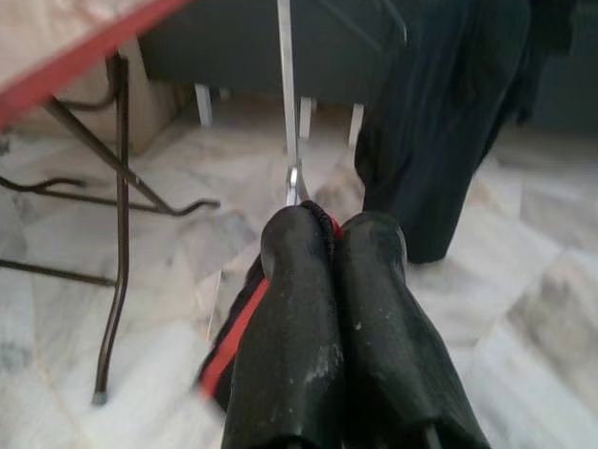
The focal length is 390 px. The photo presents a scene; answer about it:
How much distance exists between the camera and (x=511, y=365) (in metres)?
0.790

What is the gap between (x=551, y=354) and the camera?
81.5cm

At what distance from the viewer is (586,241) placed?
1.049 metres

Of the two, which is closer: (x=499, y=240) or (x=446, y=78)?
(x=446, y=78)

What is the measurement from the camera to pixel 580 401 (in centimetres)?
74.3

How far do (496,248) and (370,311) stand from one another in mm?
1076

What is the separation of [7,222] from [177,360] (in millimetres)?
589

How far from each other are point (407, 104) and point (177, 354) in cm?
62.6

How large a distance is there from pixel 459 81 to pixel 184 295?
681 millimetres

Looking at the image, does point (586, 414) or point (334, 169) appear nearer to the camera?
point (586, 414)

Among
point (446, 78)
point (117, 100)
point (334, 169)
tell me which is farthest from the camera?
point (334, 169)

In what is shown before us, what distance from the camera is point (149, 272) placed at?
88.4 centimetres

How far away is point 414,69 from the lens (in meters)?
0.397

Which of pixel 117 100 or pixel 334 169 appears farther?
pixel 334 169

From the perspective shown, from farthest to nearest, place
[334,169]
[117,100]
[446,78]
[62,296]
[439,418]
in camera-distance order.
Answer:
1. [334,169]
2. [62,296]
3. [117,100]
4. [446,78]
5. [439,418]

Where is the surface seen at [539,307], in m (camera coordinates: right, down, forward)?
(0.566, 0.195, 0.895)

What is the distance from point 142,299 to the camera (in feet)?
2.741

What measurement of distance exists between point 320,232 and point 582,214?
1327 millimetres

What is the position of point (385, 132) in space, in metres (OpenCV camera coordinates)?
(0.100, -0.105, 0.440)

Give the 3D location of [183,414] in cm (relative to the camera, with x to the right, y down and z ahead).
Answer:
(-20.3, 33.6, 67.2)

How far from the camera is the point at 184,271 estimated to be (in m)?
0.893

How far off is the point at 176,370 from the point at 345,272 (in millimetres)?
749

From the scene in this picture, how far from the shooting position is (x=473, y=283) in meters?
0.929
